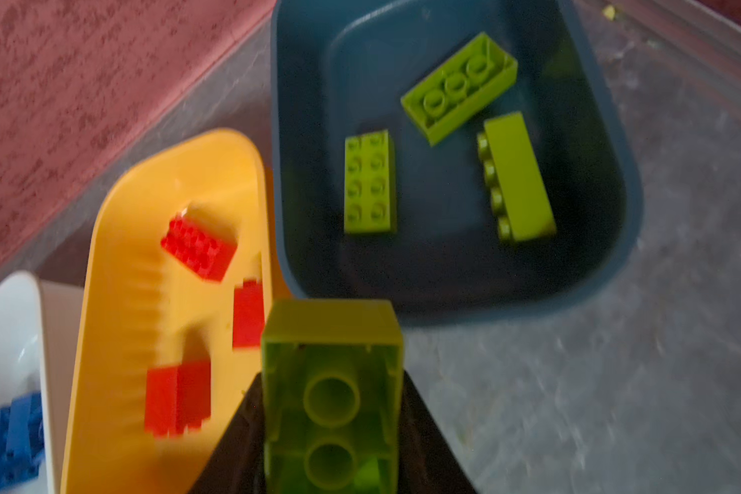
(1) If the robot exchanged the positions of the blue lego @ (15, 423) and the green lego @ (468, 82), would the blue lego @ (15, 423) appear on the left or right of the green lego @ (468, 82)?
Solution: right
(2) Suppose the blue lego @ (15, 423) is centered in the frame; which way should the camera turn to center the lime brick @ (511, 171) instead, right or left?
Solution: right
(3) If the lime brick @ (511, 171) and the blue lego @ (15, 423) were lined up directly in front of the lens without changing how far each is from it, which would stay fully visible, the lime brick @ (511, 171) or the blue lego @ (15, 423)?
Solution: the lime brick
